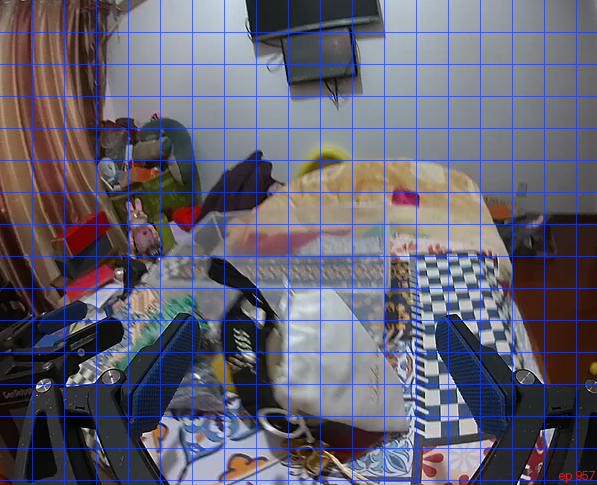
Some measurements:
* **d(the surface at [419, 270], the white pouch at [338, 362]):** 20.9cm
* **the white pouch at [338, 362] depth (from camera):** 16.2cm
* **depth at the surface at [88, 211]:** 150.9cm
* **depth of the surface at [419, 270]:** 32.5cm
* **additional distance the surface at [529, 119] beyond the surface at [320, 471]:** 100.3cm
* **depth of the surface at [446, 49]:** 112.9cm
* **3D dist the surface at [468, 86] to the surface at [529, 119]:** 46.2cm
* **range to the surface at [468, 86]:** 120.0cm
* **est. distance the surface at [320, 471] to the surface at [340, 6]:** 173.2cm
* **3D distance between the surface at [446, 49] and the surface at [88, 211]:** 242.4cm
